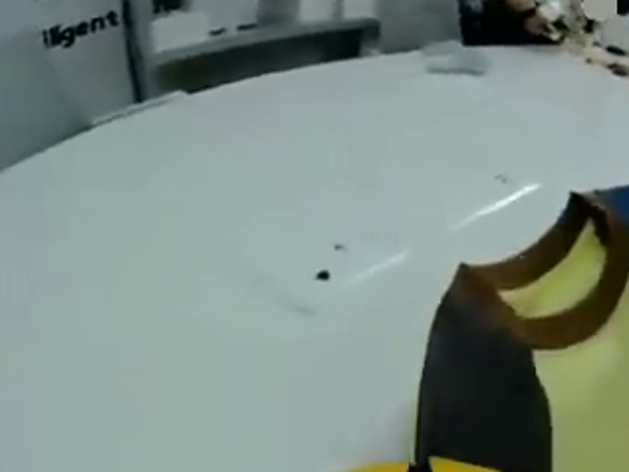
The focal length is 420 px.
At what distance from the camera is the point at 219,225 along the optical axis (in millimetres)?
360

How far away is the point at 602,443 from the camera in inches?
6.01

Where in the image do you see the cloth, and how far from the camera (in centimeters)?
[479,381], 14.0 centimeters

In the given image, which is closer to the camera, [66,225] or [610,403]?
[610,403]

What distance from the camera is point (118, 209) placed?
0.406 meters

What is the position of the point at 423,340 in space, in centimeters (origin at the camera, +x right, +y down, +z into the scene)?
(6.2, 6.1, 23.4)

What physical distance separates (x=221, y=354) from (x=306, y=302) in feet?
0.214

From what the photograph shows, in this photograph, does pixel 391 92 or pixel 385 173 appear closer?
pixel 385 173

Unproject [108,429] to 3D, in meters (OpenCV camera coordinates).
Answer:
(-0.124, 0.103, 0.202)

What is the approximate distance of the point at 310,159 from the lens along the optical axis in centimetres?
45.2

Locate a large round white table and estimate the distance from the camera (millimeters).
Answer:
[153, 332], 262 millimeters

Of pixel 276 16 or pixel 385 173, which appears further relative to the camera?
pixel 276 16

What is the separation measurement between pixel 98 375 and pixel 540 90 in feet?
2.702

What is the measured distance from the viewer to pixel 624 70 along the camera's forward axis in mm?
977

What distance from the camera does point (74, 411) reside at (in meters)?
0.212

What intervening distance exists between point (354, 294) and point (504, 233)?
5.49 inches

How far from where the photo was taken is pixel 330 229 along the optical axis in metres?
0.339

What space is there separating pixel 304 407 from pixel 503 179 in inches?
12.04

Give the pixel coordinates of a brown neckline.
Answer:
[546,292]

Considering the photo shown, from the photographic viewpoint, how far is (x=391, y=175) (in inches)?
16.09
